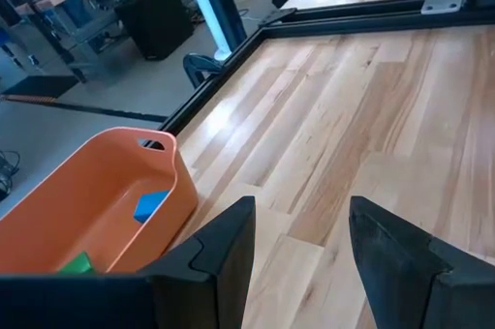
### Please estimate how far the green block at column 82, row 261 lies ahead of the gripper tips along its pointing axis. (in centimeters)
15.6

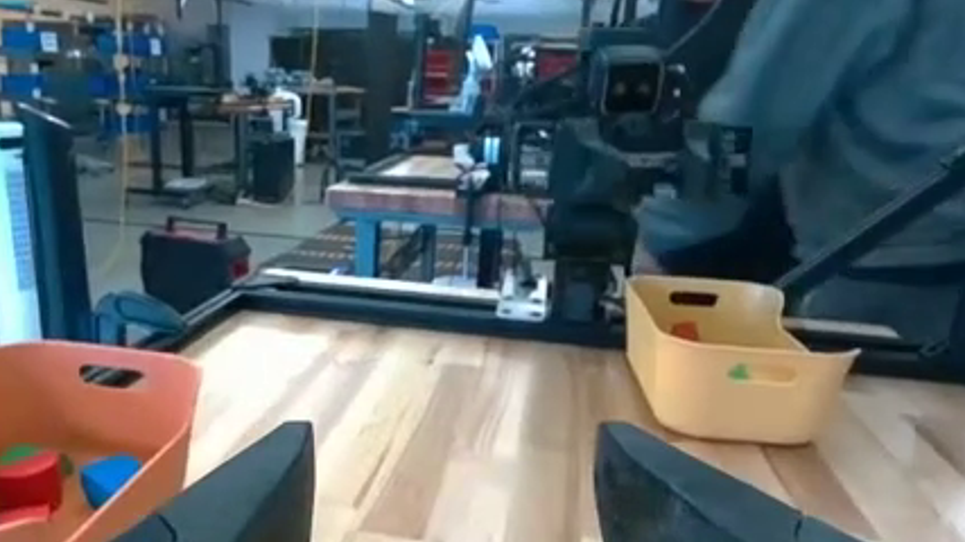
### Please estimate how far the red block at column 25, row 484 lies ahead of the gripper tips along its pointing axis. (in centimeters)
25.3

